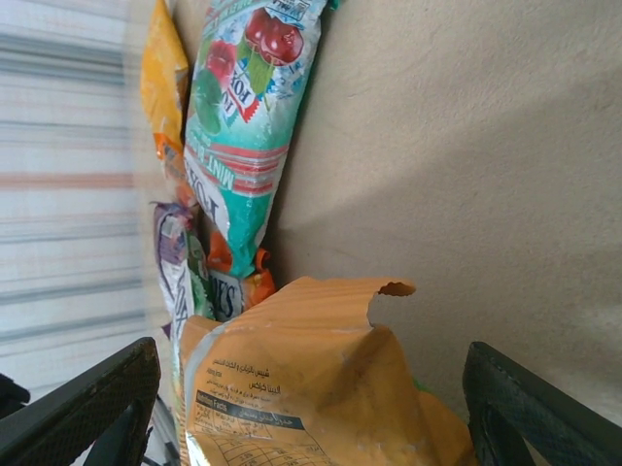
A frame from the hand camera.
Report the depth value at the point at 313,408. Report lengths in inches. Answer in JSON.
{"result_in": 3.1}

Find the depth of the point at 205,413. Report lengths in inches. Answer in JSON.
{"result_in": 4.0}

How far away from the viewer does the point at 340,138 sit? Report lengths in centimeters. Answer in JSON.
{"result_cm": 17.1}

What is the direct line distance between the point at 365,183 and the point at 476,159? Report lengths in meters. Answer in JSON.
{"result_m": 0.052}

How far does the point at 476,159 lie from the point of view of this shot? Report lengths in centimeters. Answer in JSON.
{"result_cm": 11.4}

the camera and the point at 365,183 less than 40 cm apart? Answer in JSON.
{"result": true}

